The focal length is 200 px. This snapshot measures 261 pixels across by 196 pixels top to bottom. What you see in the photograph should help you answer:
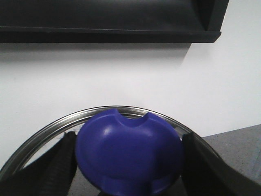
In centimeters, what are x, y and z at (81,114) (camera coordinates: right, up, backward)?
(-4.6, -2.3, -18.8)

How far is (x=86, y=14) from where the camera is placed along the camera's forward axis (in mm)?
308

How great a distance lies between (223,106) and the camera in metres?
0.60

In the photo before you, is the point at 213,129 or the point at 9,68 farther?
the point at 213,129

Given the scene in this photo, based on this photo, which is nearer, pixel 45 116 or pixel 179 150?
pixel 179 150

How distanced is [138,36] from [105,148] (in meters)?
0.26

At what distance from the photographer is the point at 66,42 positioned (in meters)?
0.30

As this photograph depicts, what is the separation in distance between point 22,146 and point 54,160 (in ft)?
0.28

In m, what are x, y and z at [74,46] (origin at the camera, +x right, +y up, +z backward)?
(-0.101, 0.079, -0.366)

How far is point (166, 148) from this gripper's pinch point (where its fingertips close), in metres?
0.02

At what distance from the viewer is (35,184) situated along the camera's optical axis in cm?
7.0

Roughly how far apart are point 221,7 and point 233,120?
0.41 meters

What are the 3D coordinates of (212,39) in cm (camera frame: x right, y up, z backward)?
(16.3, 10.1, -40.4)

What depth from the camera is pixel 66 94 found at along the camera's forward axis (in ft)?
1.29

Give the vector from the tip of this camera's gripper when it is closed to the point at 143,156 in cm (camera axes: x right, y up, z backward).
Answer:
(0.8, -0.6, 0.0)

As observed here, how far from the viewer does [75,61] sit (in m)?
0.38

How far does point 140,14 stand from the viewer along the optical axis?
345mm

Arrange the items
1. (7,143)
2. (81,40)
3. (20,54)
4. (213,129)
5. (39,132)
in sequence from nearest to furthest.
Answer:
1. (39,132)
2. (81,40)
3. (20,54)
4. (7,143)
5. (213,129)

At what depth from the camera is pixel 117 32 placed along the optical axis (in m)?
0.32

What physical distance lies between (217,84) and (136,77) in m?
0.25

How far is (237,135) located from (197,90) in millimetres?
237

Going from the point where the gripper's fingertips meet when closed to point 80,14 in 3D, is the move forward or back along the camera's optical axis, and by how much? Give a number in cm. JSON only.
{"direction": "forward", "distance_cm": 18.8}

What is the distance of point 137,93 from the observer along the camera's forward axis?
0.46m

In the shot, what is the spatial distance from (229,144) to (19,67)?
576 mm

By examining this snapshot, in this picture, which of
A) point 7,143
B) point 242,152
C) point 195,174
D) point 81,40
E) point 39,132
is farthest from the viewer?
point 242,152

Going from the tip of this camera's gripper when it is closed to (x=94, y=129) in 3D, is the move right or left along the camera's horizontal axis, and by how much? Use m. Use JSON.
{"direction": "left", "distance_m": 0.021}

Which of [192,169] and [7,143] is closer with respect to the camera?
[192,169]
